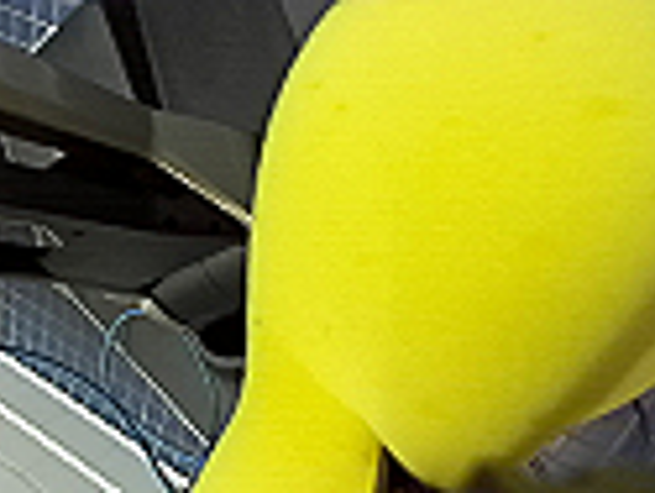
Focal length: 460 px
Measure the straight-line distance from the spot at pixel 65,55 to the spot at pixel 196,348. Answer in centimetres. Just the number. Answer: 35.5
What is the distance between the camera and the spot at pixel 39,406 (centimetres)? Just the number. Answer: 110.2
is the spot at pixel 65,55 closer than 90 cm to the camera Answer: Yes.
From where the camera sits, does the spot at pixel 196,348 lie nearer than the spot at pixel 49,406? Answer: Yes.
How far does the camera sit from the spot at pixel 70,437 (centimetres)? Just the number. Answer: 105.0
Can you tell how far the spot at pixel 39,469 is from the camera (centimetres)? Just the number. Answer: 97.2
Guess how far the spot at pixel 154,411 is from the lens. Answer in centimetres. Just the number. Answer: 103.5
